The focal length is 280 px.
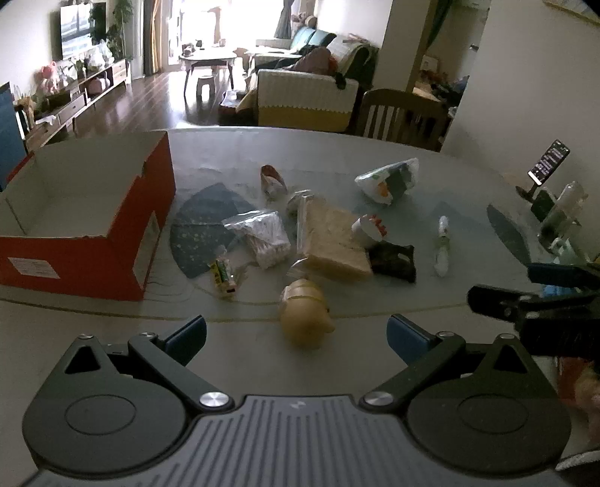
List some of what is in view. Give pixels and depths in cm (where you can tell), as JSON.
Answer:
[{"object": "red box", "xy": [124, 240], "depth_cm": 24.0}, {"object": "white label", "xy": [32, 269]}, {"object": "lit phone screen", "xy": [548, 162]}]

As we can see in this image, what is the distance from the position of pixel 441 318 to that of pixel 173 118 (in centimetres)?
277.4

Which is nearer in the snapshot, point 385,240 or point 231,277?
point 231,277

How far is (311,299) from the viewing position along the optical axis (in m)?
0.263

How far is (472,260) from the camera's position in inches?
15.77

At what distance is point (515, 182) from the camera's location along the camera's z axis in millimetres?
696

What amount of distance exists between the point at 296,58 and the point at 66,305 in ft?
8.033

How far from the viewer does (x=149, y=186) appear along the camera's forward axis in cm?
30.2

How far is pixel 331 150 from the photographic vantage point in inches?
22.22

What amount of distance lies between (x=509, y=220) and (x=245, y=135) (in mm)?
635

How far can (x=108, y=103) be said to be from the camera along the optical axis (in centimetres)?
256.2

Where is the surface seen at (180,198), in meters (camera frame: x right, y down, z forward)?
(-0.181, -0.082, 0.406)

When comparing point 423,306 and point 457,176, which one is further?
point 457,176

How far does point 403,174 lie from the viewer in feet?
1.482

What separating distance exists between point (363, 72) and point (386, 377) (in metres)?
2.084

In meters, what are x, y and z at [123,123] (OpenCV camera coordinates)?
(-1.716, -1.266, 2.178)

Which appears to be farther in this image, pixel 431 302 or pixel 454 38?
pixel 454 38

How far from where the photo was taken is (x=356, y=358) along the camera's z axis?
27.4 cm
